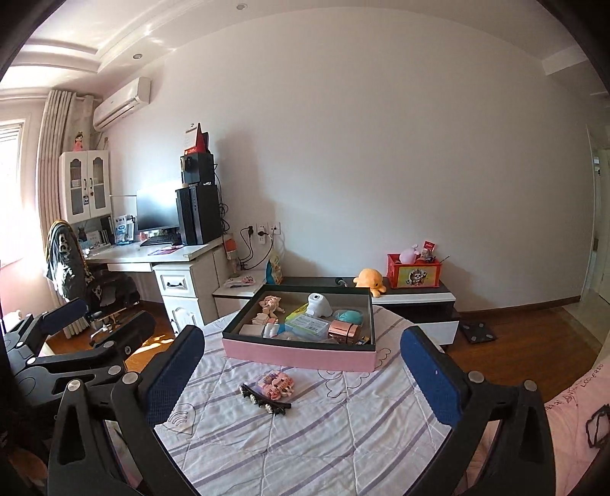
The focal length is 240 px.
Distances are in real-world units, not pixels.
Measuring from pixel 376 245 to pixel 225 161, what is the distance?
4.010 feet

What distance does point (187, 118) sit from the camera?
4.844 feet

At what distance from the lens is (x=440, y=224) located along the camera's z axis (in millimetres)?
1407

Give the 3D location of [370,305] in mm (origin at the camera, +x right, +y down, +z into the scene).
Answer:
(155, 97, 502)

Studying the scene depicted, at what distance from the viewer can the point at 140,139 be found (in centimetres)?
158.6

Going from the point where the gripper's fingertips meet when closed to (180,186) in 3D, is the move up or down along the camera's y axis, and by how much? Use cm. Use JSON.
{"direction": "up", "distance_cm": 50.7}

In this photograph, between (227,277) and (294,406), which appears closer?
(294,406)

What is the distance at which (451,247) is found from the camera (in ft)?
4.707

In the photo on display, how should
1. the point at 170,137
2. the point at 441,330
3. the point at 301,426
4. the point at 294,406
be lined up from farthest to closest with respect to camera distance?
the point at 170,137, the point at 441,330, the point at 294,406, the point at 301,426

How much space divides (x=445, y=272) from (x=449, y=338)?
505 mm

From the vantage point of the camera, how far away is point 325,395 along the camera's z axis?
0.327 metres

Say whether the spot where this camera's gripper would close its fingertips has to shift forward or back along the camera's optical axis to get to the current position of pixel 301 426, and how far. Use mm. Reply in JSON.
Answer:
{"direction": "forward", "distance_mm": 140}

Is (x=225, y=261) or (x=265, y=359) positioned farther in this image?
(x=225, y=261)

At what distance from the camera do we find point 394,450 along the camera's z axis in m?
0.208

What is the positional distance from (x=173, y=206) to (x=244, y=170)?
1.939 feet

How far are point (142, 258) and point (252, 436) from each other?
1380mm

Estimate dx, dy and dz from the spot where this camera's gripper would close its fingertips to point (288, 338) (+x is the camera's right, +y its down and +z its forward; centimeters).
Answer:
(-2.2, 10.4, 28.3)

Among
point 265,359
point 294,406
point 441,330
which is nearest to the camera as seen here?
point 294,406

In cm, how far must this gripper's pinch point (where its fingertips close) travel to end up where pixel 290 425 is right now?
24.2

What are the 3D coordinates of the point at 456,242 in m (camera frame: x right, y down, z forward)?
(1.118, -0.137, 1.416)

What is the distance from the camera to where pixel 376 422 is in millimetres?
259

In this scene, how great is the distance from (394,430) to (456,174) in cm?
164.8

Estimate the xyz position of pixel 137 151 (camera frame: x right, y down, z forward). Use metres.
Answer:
(-1.511, -1.018, 1.622)

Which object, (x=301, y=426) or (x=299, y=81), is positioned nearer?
(x=301, y=426)

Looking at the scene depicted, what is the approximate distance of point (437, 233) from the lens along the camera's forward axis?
4.690ft

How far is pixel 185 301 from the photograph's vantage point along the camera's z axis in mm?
1264

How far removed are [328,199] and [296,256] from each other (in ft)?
1.478
